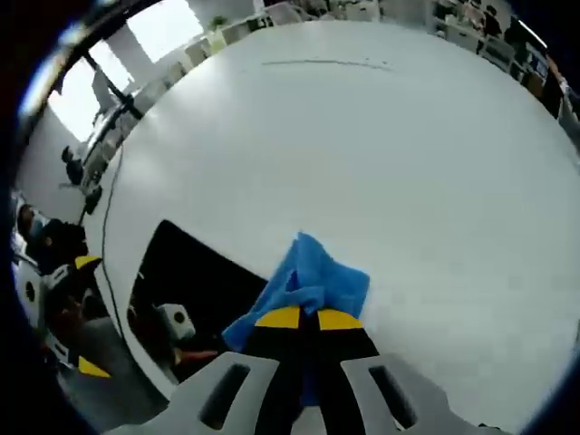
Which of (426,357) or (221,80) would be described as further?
(221,80)

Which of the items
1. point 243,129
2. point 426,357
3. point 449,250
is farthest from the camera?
point 243,129

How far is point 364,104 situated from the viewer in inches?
7.90

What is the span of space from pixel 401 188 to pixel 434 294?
0.097 metres

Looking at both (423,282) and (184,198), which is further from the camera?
(184,198)

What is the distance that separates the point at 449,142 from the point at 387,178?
11.2 cm

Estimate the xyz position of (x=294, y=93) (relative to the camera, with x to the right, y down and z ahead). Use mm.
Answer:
(-8, -185, 233)

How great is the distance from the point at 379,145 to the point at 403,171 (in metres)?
0.038

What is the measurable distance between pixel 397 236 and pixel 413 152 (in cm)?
9.6

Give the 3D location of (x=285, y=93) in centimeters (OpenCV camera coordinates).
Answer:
(-2.1, -18.8, 23.7)

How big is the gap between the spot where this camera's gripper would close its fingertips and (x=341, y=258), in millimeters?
37

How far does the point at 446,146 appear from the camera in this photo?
6.32 inches

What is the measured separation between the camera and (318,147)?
0.185m

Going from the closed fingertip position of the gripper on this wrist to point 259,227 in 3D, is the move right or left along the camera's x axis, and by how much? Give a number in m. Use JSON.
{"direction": "left", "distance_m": 0.046}

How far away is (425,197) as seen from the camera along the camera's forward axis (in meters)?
0.146

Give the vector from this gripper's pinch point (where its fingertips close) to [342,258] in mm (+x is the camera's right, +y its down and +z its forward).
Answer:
(21, -27, 14)

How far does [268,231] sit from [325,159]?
8.8 centimetres

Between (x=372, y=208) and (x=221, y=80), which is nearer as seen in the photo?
(x=372, y=208)

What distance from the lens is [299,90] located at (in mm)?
234

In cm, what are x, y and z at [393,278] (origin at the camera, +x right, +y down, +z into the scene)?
(7.2, 4.4, 12.8)

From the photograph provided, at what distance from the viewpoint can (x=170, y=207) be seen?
196 millimetres

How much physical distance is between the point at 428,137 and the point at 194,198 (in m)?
0.277

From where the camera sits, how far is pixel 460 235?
5.00 inches

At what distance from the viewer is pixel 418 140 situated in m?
0.169

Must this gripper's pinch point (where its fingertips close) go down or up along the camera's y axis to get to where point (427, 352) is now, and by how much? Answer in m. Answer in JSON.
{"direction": "down", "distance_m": 0.049}

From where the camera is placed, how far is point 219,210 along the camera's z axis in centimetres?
17.8

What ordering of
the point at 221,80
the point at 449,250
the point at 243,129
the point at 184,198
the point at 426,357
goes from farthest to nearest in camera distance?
1. the point at 221,80
2. the point at 243,129
3. the point at 184,198
4. the point at 449,250
5. the point at 426,357
